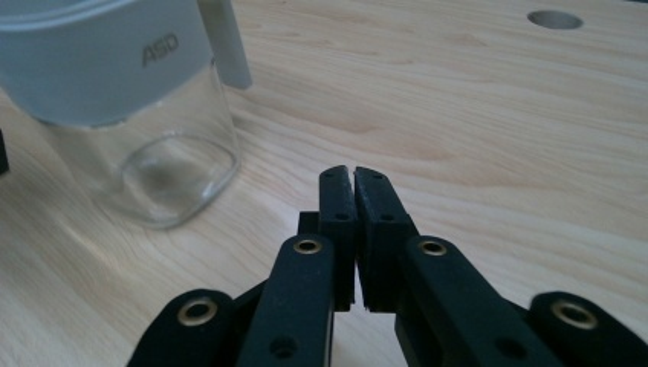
Camera-to-spot at pixel (242, 149) range? Answer: roughly 21.8 centimeters
Camera-to-spot at pixel (393, 55) range? Answer: roughly 29.6 centimeters
Camera-to-spot at pixel (66, 29) range? Answer: roughly 10.4 centimeters
Camera-to-spot at pixel (37, 349) range? Answer: roughly 13.7 centimeters
Camera-to-spot at pixel (97, 45) range? Answer: roughly 11.1 centimeters
